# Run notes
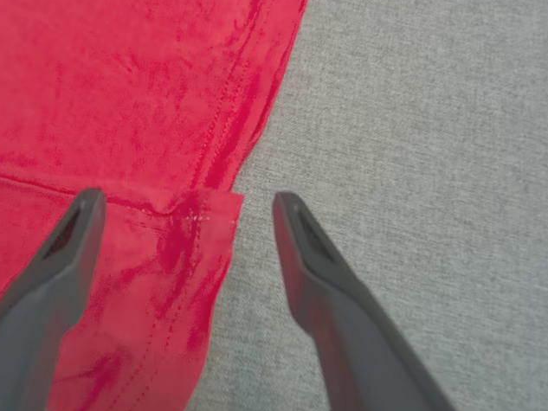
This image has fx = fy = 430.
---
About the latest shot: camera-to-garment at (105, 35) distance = 16 cm.
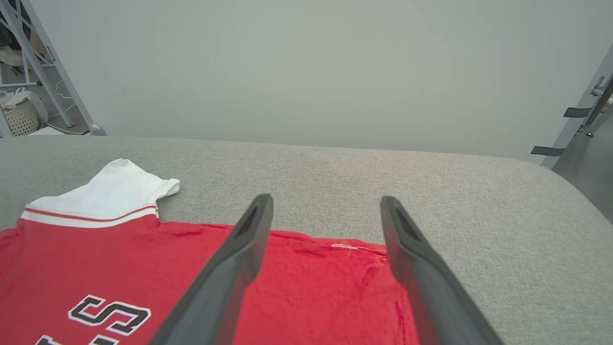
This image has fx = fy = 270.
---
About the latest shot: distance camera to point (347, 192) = 32 cm.
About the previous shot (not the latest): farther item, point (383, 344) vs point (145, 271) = Point (145, 271).
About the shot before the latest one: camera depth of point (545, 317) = 17 cm.
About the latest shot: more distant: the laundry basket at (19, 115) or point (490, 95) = The laundry basket at (19, 115).
